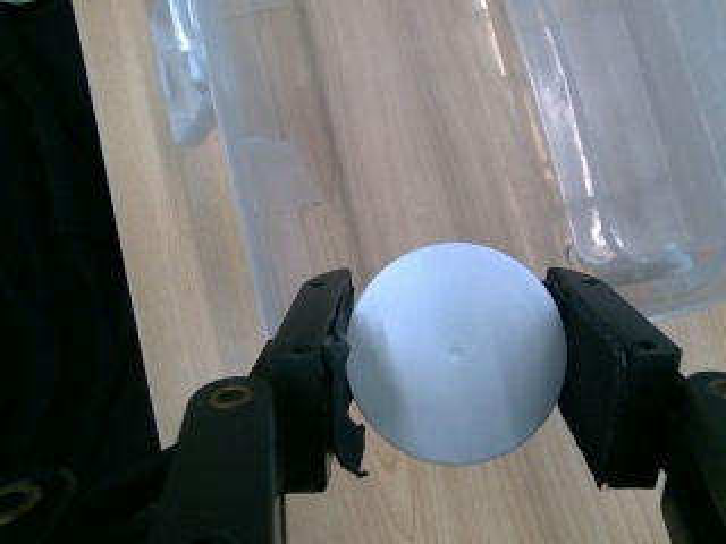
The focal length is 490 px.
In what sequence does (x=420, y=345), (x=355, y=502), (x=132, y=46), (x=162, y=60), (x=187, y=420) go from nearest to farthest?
1. (x=187, y=420)
2. (x=420, y=345)
3. (x=162, y=60)
4. (x=355, y=502)
5. (x=132, y=46)

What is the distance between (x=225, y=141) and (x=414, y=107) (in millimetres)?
138

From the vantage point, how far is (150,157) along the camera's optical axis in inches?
11.53

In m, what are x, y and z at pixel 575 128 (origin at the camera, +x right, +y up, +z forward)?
(0.125, 0.085, 0.279)

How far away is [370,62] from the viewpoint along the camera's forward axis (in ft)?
0.953

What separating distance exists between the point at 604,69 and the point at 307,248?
206 millimetres

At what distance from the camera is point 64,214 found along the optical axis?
31.6cm

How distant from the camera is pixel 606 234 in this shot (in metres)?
0.272

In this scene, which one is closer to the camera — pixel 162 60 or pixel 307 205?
pixel 162 60

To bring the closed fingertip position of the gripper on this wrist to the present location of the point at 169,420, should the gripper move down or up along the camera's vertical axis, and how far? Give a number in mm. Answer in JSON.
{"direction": "down", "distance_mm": 72}

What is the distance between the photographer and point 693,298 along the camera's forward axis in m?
0.176

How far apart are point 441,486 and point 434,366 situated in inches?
8.10

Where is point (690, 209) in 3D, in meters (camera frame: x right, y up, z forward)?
(0.192, 0.037, 0.271)

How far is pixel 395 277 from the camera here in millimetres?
90

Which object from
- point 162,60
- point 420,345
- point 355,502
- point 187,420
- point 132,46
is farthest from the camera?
point 132,46

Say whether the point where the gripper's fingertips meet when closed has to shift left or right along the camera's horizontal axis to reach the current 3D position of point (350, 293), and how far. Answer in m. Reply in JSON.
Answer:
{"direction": "left", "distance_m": 0.022}

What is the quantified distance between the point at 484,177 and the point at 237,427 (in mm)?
243

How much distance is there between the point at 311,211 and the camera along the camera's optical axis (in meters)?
0.283

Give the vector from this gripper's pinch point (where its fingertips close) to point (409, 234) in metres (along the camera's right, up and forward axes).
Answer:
(0.008, 0.030, 0.167)

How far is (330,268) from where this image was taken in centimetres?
27.9

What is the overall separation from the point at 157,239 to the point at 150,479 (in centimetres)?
24.1

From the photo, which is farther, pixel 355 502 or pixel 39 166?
pixel 39 166

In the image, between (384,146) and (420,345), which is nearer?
(420,345)

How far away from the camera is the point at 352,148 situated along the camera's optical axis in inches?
11.25

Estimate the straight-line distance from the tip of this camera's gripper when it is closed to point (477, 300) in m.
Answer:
0.024

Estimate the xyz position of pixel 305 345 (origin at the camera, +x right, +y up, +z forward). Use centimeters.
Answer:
(-0.9, -1.1, 7.7)

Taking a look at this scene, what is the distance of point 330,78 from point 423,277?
234mm
